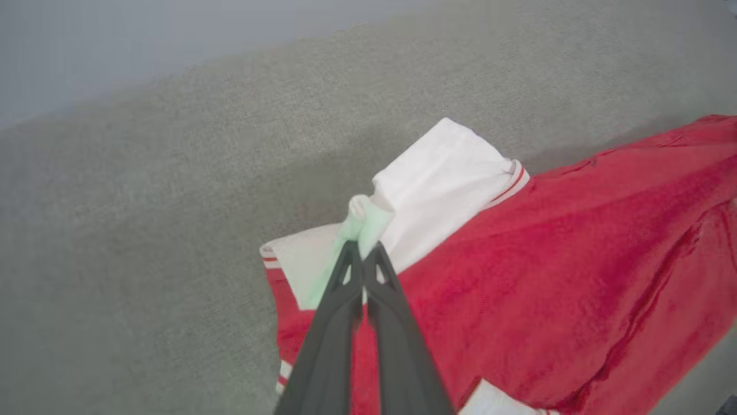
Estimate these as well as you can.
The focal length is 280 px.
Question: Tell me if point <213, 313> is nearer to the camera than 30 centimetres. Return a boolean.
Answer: true

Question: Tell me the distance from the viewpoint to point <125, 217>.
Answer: 19.7 centimetres

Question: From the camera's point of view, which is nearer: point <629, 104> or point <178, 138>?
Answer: point <178, 138>

